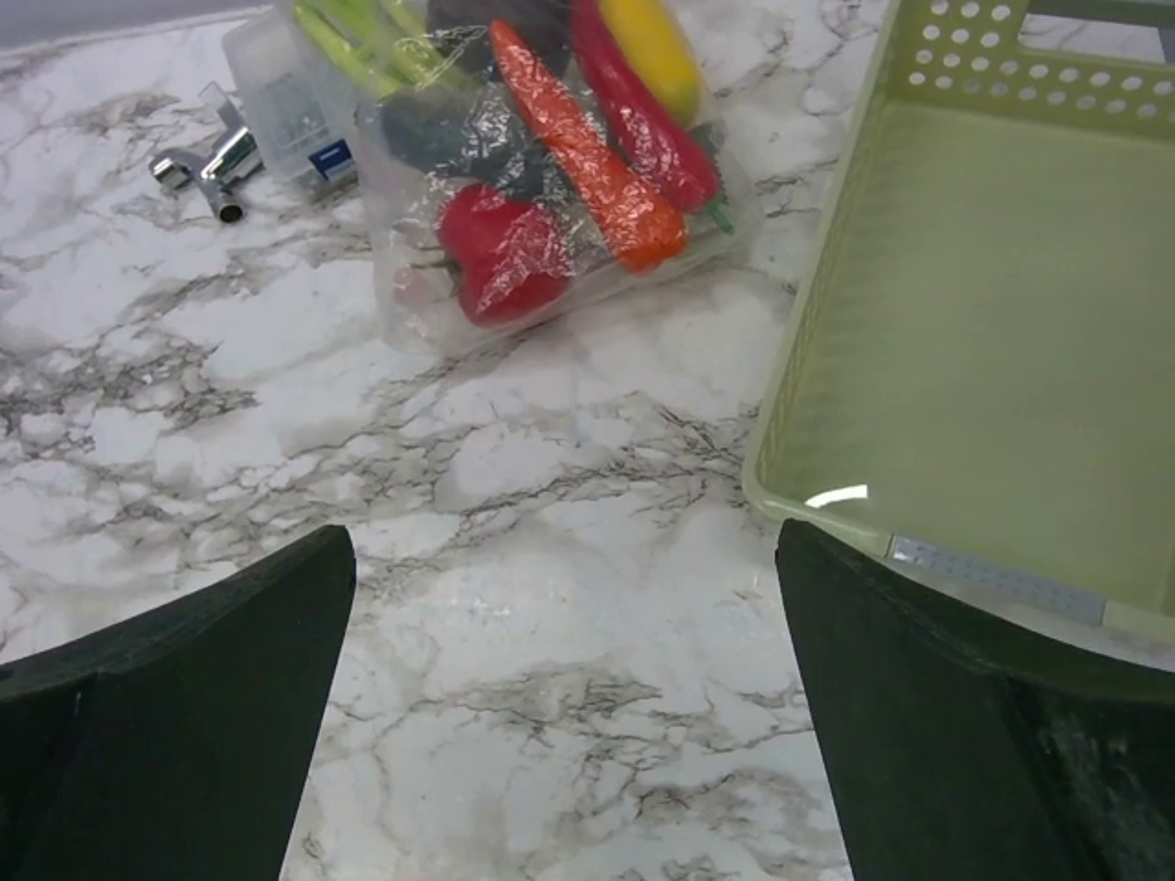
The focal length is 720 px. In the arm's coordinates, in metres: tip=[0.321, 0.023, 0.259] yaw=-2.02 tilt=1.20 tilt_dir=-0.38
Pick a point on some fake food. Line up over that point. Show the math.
Fake food: pixel (588, 147)
Spot straight below the gripper: (670, 628)
Offset right in the image ≈ -0.022 m
Offset up in the image ≈ 0.228 m
Image right, in the arm's axes = (cos(yaw), sin(yaw)) = (cos(-2.02), sin(-2.02)) = (-0.434, -0.901)
Image up, in the arm's axes = (-sin(yaw), cos(yaw)) = (0.901, -0.434)
Move = offset right × image right + offset up × image up = -0.022 × (-0.434, -0.901) + 0.228 × (0.901, -0.434) = (0.215, -0.079) m
Goal = tip + move = (0.321, 0.023) + (0.215, -0.079) = (0.536, -0.056) m
Distance to move = √(0.215² + (-0.079)²) = 0.229 m
Lined up before moving (within 0.02 m)? 0.229 ≥ 0.02, so no
